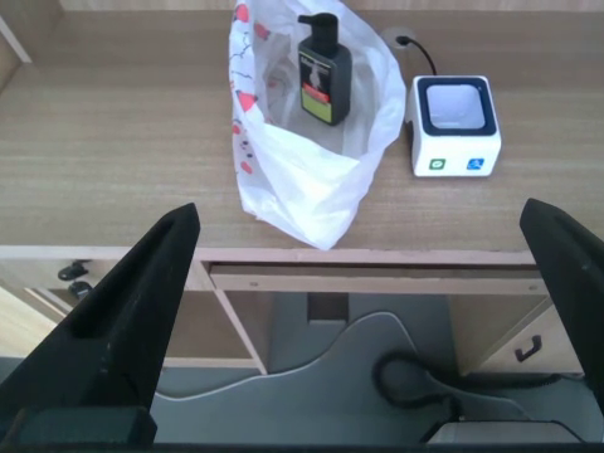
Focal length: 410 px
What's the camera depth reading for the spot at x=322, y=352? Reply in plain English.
About 106.7 cm from the camera.
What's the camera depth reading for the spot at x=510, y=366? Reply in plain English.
About 88.1 cm from the camera.
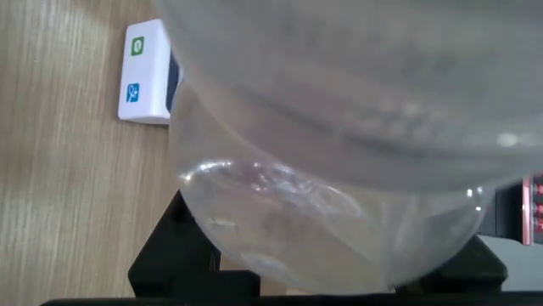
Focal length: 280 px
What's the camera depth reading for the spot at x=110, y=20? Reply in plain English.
About 26.3 cm from the camera.
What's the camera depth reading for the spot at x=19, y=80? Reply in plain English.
About 20.7 cm from the camera.
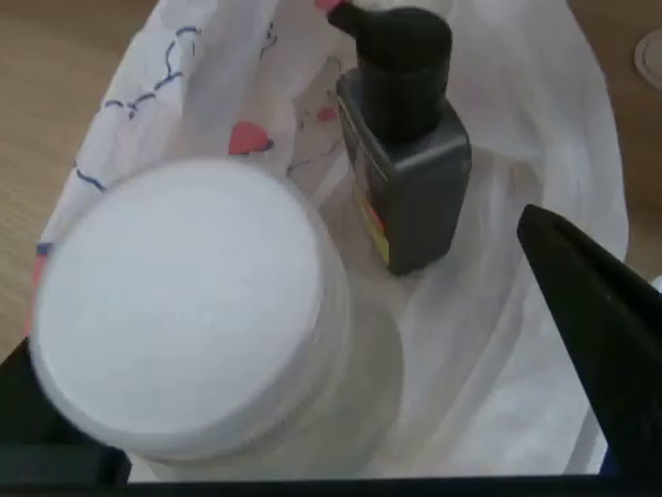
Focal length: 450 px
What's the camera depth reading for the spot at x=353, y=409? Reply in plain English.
About 21.0 cm from the camera.
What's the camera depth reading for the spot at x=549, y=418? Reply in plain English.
About 14.7 cm from the camera.
